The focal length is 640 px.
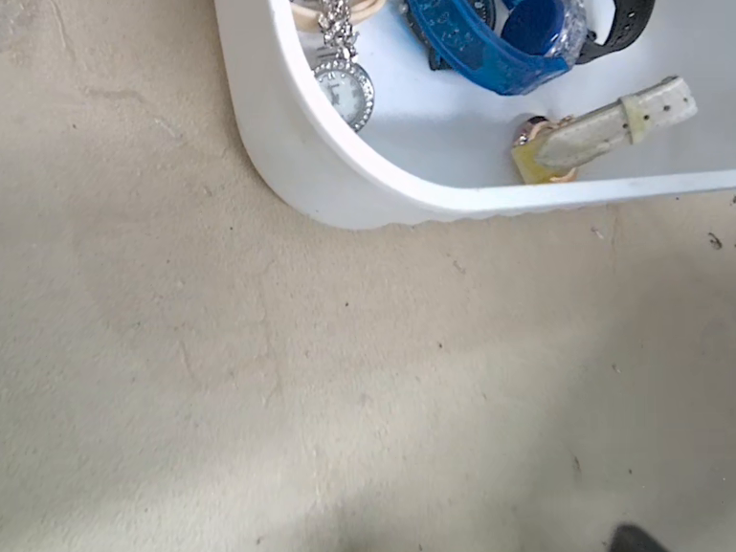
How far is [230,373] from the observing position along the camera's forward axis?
0.637 ft

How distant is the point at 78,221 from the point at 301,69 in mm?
81

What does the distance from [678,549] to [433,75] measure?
19.4 cm

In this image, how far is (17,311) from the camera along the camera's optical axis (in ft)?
0.55

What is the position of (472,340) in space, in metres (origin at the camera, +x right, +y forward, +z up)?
(0.036, 0.243, -0.020)

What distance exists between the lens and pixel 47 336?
169 millimetres

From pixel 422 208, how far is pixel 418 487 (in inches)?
3.83

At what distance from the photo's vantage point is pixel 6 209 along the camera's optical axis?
0.17 metres

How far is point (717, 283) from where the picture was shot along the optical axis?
1.053 ft

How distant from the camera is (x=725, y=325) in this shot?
31.7 centimetres

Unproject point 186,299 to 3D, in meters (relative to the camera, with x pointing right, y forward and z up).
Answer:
(-0.056, 0.191, -0.006)

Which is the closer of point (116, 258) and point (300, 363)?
point (116, 258)

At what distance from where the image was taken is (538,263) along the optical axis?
267 millimetres

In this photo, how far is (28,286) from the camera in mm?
169

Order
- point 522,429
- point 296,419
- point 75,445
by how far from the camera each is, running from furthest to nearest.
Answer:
point 522,429 > point 296,419 > point 75,445

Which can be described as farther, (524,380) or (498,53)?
(524,380)

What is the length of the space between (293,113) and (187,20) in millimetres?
80

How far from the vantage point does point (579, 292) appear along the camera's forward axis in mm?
275

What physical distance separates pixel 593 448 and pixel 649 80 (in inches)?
6.73

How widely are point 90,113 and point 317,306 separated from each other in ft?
0.30

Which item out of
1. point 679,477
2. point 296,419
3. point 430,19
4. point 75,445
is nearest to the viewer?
point 75,445

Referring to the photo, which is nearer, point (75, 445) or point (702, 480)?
point (75, 445)

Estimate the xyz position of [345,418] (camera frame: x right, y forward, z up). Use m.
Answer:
(-0.009, 0.211, -0.041)
